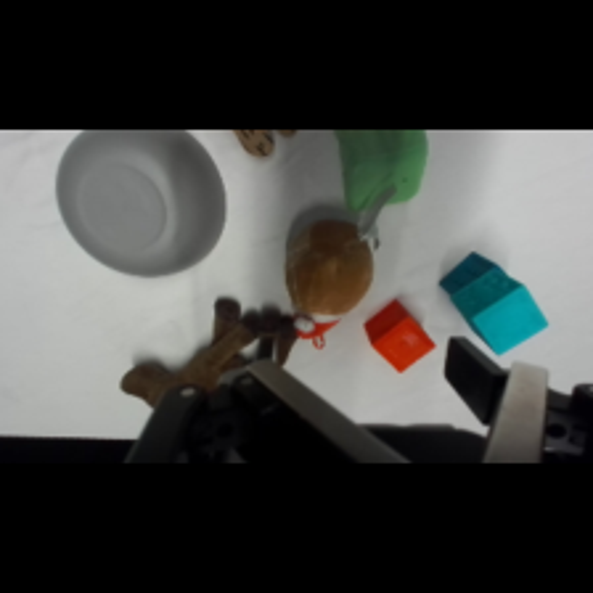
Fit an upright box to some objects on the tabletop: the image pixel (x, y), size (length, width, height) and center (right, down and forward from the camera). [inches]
- gray bowl: [141, 202], [5.7, 5.5, 2.6], [-6.0, -3.7, 13.2] in
- brown plush toy: [329, 271], [5.1, 3.5, 3.3], [1.0, -0.9, 14.0] in
- teal block: [496, 305], [2.9, 2.6, 3.6], [8.4, 0.2, 14.5] in
- red cube: [393, 332], [2.5, 2.2, 2.0], [4.9, 1.8, 15.8] in

